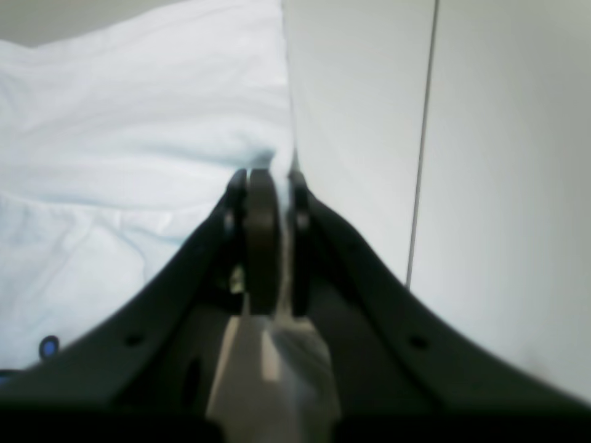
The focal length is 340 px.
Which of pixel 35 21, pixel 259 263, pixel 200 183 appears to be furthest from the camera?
pixel 35 21

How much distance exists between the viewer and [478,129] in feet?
0.470

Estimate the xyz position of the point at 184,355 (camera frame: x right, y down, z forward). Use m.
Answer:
(-0.021, 0.026, 0.064)

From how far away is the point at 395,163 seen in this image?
0.144 metres

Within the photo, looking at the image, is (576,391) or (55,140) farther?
(55,140)

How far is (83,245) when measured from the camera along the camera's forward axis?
0.477 feet

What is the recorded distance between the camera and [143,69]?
0.557 ft

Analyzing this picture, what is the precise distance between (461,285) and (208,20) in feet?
0.555

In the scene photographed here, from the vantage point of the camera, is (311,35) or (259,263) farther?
(311,35)

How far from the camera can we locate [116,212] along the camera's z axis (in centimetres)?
13.7

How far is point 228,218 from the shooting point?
92 mm

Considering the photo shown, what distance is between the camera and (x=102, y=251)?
0.461ft

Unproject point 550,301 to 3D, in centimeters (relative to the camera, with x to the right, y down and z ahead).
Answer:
(9.1, 2.8, 12.5)

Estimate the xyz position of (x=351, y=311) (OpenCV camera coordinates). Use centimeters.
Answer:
(1.2, 1.9, 7.2)

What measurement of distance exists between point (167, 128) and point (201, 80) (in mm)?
39

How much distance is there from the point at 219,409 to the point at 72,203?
0.112 meters

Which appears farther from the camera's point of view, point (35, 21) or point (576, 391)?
point (35, 21)

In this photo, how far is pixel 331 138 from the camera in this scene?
0.149m

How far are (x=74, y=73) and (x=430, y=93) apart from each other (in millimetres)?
179

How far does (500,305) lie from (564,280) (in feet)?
0.079

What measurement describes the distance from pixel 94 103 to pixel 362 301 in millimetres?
172

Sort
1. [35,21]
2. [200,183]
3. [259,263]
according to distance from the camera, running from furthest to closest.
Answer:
[35,21], [200,183], [259,263]

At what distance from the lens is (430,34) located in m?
0.156
